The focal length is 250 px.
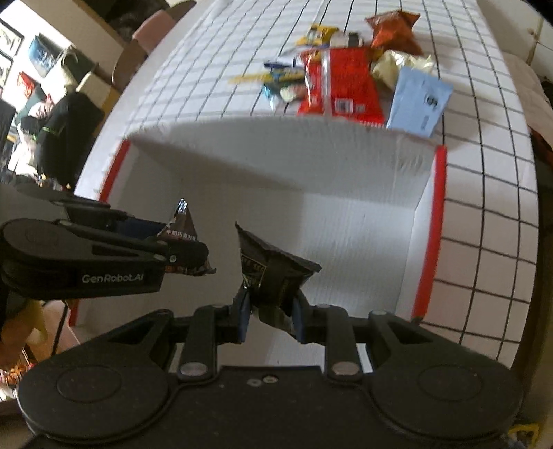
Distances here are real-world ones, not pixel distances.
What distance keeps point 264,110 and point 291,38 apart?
6.77 inches

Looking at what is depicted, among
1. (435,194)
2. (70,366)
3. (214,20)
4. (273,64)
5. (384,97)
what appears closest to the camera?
(70,366)

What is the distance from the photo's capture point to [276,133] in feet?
0.56

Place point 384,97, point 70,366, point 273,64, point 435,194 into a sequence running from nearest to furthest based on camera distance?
point 70,366
point 435,194
point 384,97
point 273,64

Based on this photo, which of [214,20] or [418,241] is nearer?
[418,241]

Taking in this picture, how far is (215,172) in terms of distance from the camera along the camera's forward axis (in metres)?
0.26

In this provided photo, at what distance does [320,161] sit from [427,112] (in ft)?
0.43

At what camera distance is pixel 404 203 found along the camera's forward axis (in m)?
0.20

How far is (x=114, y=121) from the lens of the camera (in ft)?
1.52

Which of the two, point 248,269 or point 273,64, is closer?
point 248,269

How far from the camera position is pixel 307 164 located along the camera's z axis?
19.9cm

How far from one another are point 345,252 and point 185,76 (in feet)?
1.41

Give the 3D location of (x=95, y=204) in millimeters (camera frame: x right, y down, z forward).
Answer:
(-131, -22, 159)

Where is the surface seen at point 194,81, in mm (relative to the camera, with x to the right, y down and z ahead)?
(-134, -270, 383)

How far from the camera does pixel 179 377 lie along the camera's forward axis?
0.05m

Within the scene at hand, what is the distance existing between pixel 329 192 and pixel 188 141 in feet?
0.46

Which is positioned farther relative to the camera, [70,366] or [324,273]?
[324,273]

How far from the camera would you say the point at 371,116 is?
0.24 meters

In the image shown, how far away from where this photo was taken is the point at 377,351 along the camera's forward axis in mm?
72

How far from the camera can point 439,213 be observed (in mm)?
109

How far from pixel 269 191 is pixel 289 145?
0.287ft

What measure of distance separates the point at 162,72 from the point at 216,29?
6.13 inches

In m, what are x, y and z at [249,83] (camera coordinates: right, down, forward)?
(-0.032, -0.221, 0.331)
